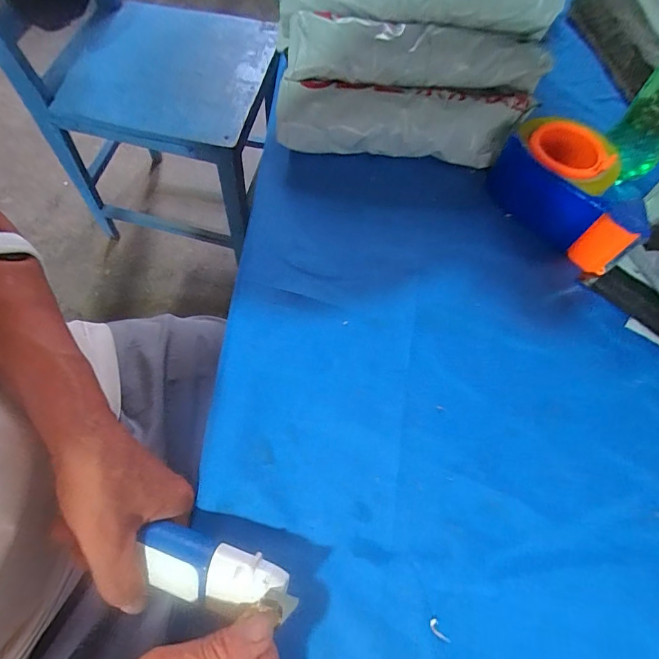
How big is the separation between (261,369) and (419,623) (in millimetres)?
206

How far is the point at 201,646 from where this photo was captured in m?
0.199

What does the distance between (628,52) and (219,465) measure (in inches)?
26.30

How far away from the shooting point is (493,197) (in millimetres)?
405

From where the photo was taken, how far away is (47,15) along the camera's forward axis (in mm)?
703

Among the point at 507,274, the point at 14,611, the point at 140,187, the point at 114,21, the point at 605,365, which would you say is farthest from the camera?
the point at 140,187

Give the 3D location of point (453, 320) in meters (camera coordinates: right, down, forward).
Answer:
(0.112, -0.008, 0.351)

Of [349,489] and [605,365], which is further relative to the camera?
[605,365]

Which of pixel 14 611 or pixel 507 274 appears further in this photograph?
pixel 507 274

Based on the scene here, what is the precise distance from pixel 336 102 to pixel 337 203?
97 mm

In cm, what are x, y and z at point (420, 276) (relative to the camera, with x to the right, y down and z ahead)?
(8.6, -5.0, 36.9)

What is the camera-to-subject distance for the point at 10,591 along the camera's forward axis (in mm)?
255

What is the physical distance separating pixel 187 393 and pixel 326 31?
1.286 ft

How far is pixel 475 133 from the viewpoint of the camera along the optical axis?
1.330 feet

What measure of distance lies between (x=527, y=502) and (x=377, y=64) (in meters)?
0.411

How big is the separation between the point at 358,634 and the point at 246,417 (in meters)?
0.161

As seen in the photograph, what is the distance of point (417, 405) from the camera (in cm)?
31.7

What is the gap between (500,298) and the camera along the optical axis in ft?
1.186

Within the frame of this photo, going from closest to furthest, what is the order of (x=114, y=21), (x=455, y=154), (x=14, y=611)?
(x=14, y=611) < (x=455, y=154) < (x=114, y=21)

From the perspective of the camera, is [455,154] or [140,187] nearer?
[455,154]

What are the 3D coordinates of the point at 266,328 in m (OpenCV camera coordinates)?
(-0.054, -0.001, 0.334)

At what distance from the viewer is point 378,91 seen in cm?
39.4

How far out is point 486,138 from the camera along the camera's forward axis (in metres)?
0.410
